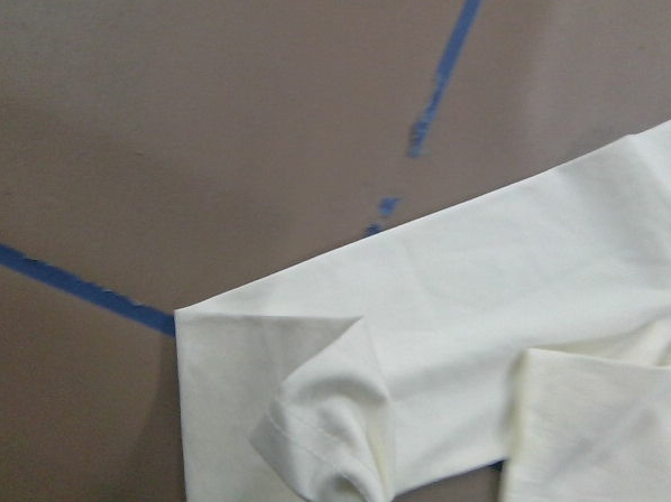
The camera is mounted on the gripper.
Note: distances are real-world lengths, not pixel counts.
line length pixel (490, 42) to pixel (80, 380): 317 millimeters
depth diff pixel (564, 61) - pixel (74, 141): 69 millimeters
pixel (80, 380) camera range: 266 millimeters
